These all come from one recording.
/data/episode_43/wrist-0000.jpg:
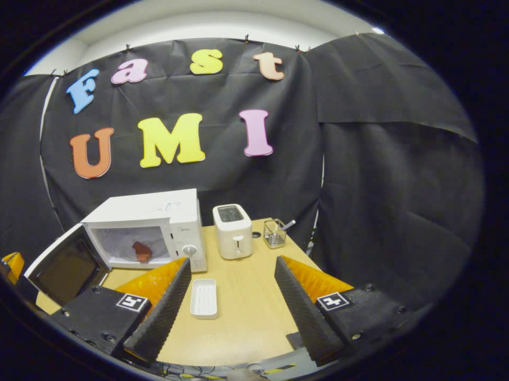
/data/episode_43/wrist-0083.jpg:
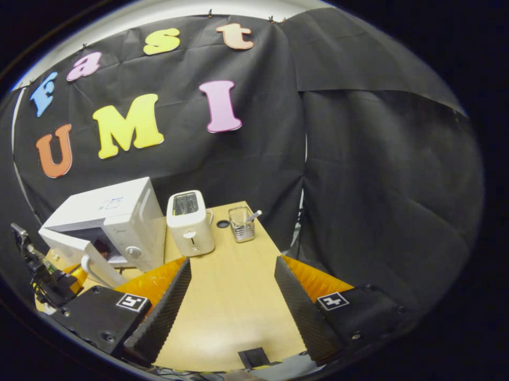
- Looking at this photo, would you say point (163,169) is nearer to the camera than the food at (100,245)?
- no
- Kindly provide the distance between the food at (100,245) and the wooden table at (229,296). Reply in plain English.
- Roughly 53.1 cm.
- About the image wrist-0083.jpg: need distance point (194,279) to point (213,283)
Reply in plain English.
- About 6.3 cm, straight-line.
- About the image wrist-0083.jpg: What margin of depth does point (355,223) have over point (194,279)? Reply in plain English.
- Looks like 32.1 cm.
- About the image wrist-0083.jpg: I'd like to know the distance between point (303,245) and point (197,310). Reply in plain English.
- Best guess: 106.8 cm.
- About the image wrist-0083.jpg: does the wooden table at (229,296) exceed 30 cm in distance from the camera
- yes
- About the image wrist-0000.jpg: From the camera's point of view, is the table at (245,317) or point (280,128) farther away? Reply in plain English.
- Point (280,128) is further.
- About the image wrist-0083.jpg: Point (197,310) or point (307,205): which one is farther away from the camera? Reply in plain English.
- I think point (307,205).
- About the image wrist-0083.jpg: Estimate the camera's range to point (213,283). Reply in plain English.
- The camera is 41.1 cm from point (213,283).
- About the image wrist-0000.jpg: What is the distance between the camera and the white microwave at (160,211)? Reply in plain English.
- I'd say 46.0 cm.
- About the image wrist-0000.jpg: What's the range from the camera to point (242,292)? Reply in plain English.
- 43.7 cm, roughly.
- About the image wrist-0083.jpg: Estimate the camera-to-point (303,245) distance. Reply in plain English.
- Its depth is about 123.5 cm.
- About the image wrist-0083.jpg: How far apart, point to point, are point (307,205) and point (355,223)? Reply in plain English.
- Estimated: 38.8 cm.
